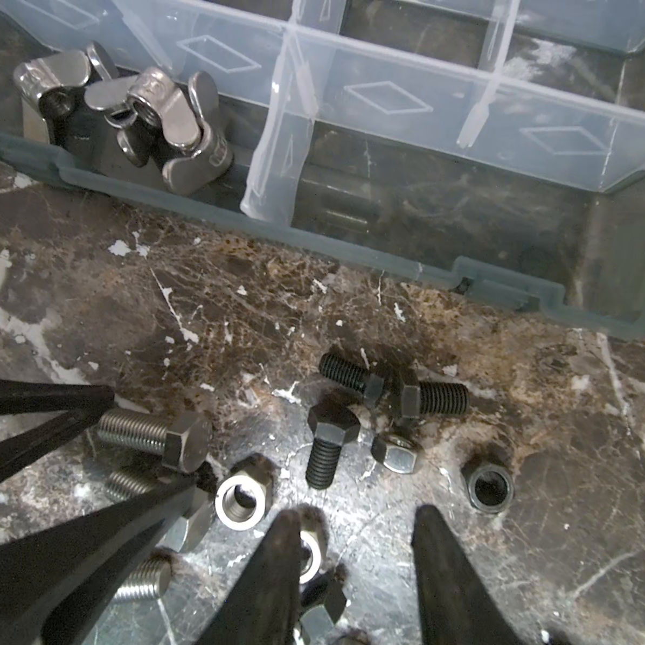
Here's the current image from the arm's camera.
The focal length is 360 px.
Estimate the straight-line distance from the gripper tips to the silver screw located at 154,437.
117 mm

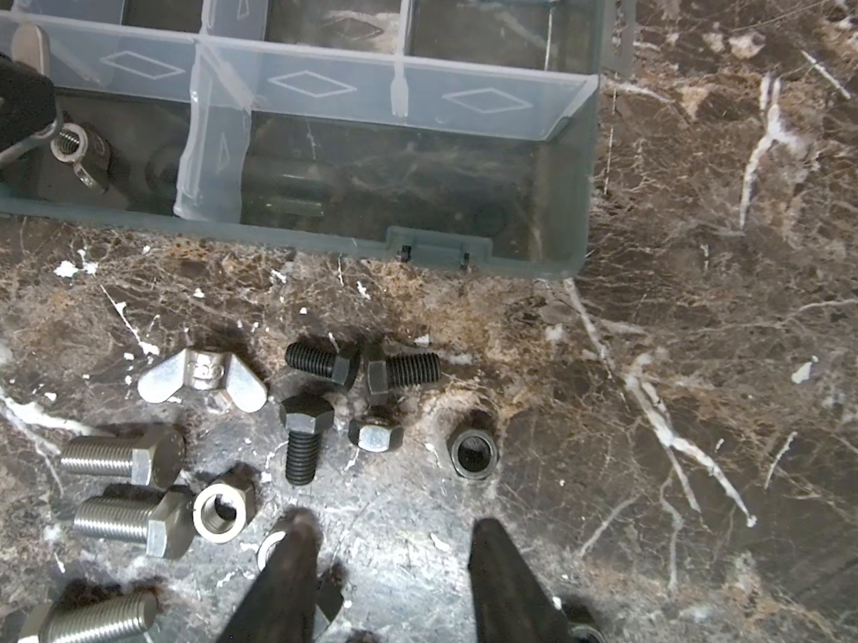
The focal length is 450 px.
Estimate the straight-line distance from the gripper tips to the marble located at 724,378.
190 mm

